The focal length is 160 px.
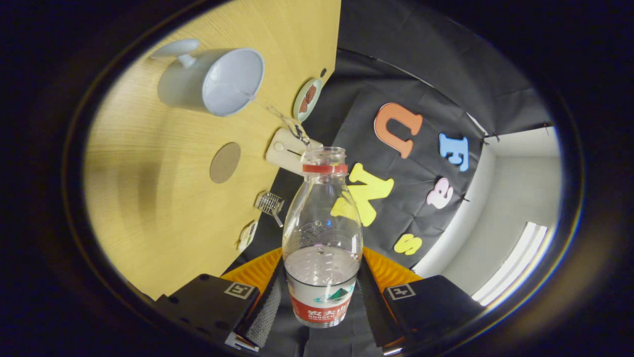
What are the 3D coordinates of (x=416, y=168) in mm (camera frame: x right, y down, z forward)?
(622, -79, 900)

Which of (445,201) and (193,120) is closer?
(193,120)

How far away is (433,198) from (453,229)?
637mm

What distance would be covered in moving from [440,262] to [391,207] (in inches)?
50.38

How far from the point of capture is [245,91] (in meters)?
0.140

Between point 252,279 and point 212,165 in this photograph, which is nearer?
point 252,279

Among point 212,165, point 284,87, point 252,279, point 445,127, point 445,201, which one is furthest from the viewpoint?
point 445,201

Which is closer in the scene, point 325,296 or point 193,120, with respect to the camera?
point 325,296

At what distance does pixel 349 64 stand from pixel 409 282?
3.655 feet

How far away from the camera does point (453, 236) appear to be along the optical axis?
1.128m

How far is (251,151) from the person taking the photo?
1.356 feet

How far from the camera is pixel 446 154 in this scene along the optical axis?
35.07 inches

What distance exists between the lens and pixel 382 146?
861 mm

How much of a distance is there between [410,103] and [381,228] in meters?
0.947

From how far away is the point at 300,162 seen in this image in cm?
49.0

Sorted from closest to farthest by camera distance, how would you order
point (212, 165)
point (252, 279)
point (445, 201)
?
point (252, 279) → point (212, 165) → point (445, 201)

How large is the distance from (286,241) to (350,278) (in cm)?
5.4

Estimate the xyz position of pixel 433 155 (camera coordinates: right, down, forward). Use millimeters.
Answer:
(776, -186, 888)

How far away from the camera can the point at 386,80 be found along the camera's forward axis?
2.499 ft

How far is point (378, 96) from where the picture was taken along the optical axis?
2.597 ft

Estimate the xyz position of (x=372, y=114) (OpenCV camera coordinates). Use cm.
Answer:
(30.6, -41.3, 81.5)

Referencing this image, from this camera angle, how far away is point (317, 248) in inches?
3.61

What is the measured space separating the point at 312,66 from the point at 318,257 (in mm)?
638
